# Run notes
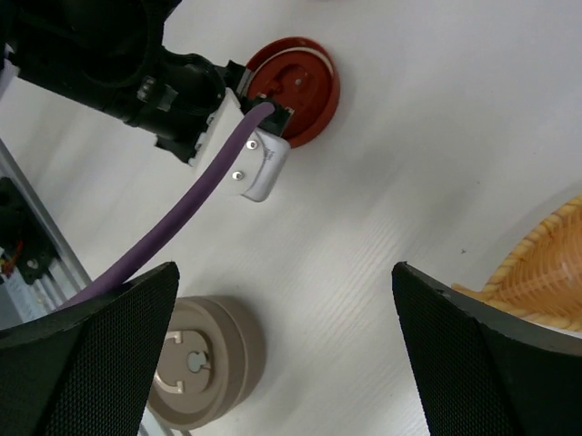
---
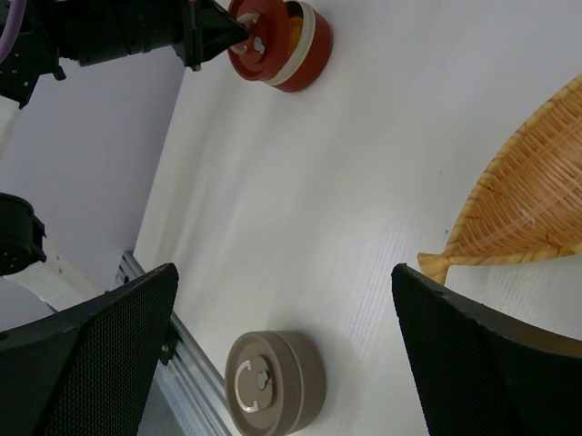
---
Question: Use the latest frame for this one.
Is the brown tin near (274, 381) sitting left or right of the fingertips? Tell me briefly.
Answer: My answer: left.

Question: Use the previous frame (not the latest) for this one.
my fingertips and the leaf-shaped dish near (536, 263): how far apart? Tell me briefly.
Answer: 204 millimeters, roughly.

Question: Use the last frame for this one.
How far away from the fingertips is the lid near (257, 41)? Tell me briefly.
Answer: About 393 millimeters straight-line.

